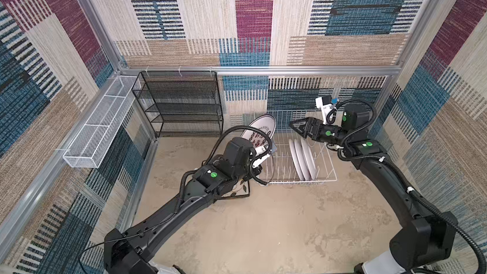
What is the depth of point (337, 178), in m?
0.90
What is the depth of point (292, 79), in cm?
103.1
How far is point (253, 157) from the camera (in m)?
0.67
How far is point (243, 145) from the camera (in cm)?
55.1
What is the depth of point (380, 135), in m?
1.14
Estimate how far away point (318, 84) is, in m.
1.05
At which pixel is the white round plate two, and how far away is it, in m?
(297, 164), 0.897 m
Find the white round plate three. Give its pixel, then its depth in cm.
(300, 155), 92.0 cm
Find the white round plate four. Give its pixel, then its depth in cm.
(307, 153), 93.2 cm
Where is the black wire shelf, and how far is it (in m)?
(181, 104), 1.121 m
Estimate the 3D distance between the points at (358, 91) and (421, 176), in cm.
47.1
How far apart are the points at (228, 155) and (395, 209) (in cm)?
40.1
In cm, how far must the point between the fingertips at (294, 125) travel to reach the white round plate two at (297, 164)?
20.1
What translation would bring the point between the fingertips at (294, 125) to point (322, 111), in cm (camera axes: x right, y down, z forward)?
7.2, -3.5, -7.0
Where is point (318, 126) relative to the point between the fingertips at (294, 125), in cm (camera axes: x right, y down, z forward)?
5.3, 1.6, -9.5
